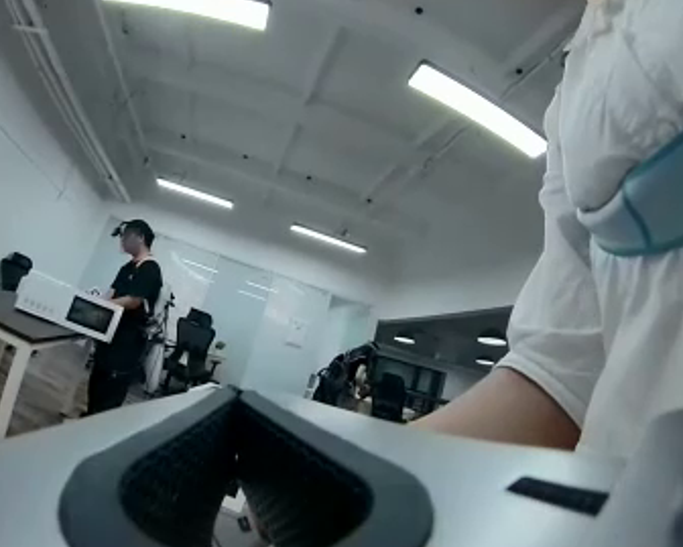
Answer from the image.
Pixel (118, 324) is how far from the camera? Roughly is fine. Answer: about 151 cm
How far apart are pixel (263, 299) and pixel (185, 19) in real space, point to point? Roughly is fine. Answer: about 409 cm
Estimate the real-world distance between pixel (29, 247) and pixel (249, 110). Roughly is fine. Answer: about 332 cm
